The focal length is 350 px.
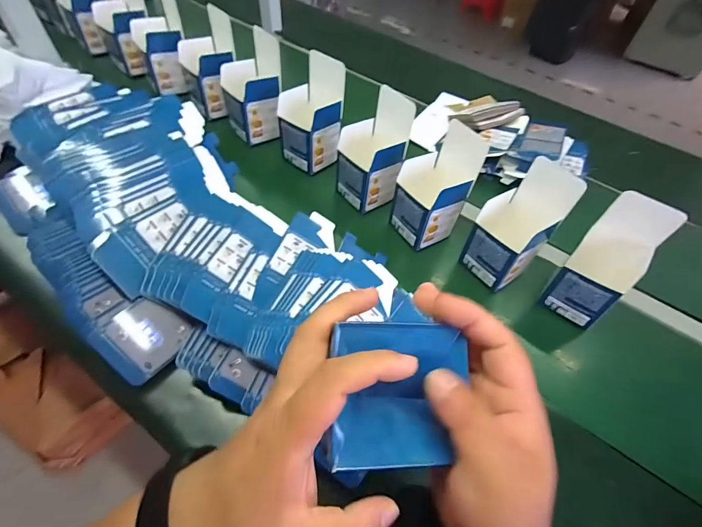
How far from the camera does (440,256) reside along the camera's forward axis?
2.133ft

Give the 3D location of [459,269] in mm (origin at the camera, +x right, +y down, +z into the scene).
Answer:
(186, 10, 593)

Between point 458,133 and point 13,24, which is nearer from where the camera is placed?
point 458,133

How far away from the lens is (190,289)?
0.428 m

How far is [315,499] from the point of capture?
0.613 feet

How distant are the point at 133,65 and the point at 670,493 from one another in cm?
123.7

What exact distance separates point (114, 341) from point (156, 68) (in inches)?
25.66

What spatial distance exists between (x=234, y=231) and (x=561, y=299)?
0.483 meters

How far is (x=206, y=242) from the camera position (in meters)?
0.469

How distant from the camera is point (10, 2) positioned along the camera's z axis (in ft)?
2.057

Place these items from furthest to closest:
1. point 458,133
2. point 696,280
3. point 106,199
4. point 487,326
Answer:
point 696,280 > point 458,133 > point 106,199 > point 487,326

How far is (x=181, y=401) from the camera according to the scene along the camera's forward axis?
42.3 centimetres

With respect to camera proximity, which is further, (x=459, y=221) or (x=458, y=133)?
(x=459, y=221)

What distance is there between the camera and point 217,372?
0.405 metres

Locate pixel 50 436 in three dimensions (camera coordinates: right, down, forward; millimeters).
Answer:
(-745, 430, 904)

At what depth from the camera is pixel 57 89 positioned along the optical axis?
25.63 inches

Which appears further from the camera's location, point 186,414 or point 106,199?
point 106,199

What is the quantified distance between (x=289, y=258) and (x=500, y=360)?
0.340 metres

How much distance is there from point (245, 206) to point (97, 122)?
28.6 cm

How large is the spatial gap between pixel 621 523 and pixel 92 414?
108.5 centimetres

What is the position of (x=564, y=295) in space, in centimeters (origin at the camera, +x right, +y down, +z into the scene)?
(31.9, 4.8, 51.1)

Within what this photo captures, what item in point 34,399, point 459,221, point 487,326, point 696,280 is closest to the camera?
point 487,326

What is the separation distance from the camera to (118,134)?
0.538 meters
